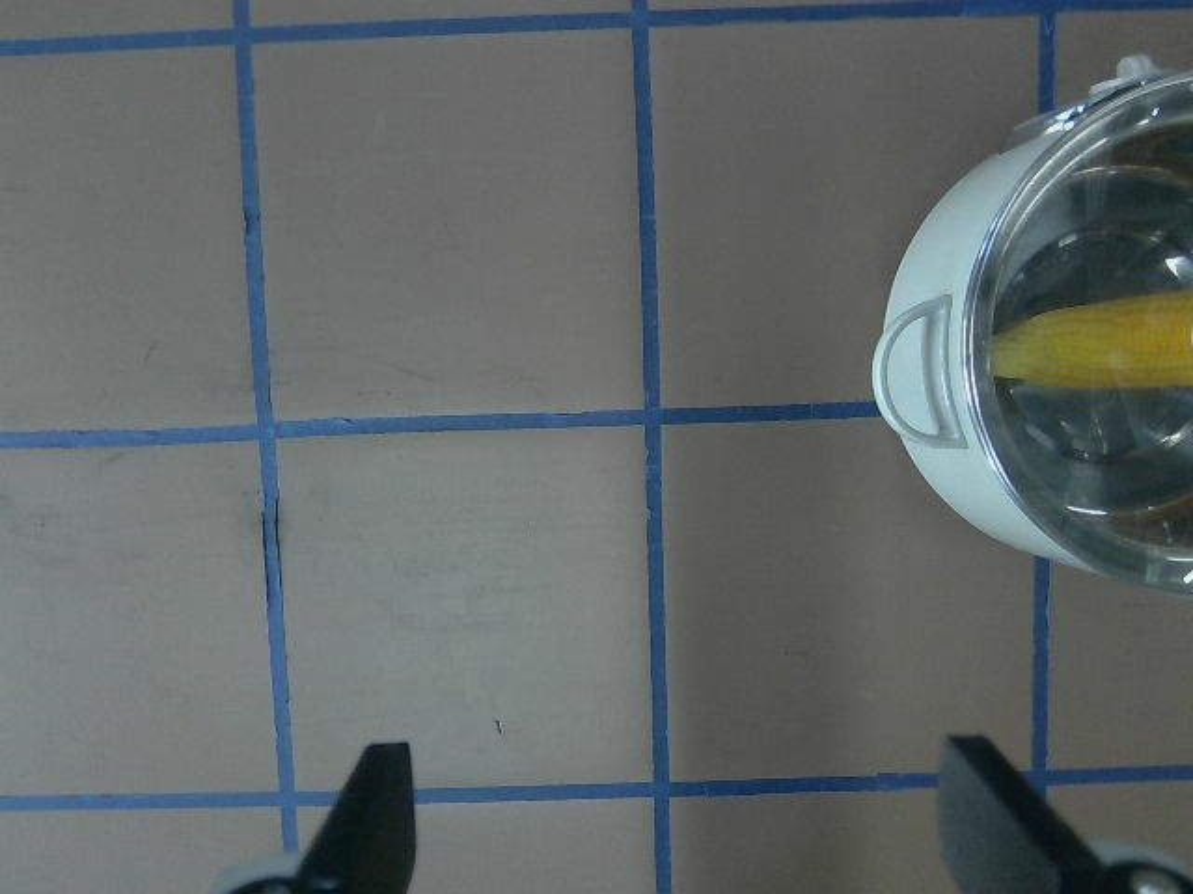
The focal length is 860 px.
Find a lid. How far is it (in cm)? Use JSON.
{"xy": [1078, 308], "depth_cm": 45.0}
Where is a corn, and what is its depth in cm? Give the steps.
Position in the image: (1124, 343)
Edge pixels: (1090, 307), (1096, 388)
Span in the image = √((1096 − 1090)² + (388 − 307)²) = 81 px
Physical span ≈ 4.3 cm
Distance from the camera = focal length × physical span ÷ span in the image = 860 × 4.3 ÷ 81 = 45.7 cm
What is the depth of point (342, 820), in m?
0.120
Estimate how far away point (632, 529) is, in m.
0.538
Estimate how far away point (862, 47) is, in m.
0.515
